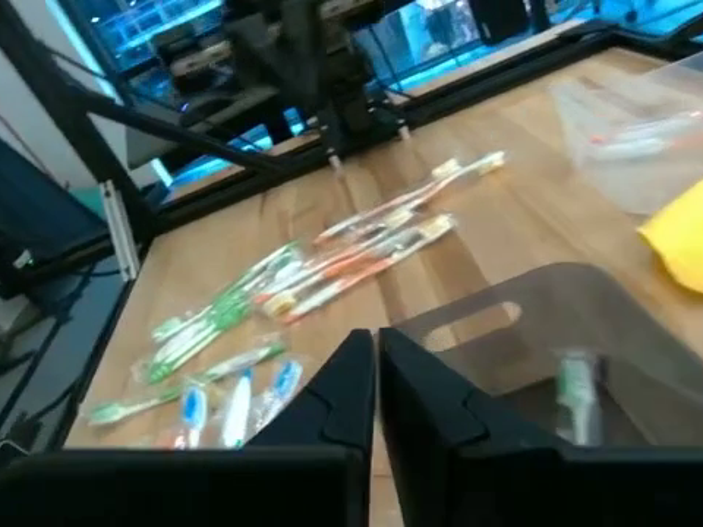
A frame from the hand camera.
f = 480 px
Prompt: For this image, determine the depth of the spot at pixel (429, 271). Answer in millimetres.
Response: 426

Prompt: what is distance of the spot at pixel (588, 278) to the camera
Answer in millimetres.
Response: 252

Prompt: How far do you reckon the spot at pixel (623, 117) is from the spot at pixel (588, 278), in millimetres?
Response: 345

Prompt: what depth is the spot at pixel (169, 49) at
Answer in millimetres.
Response: 355

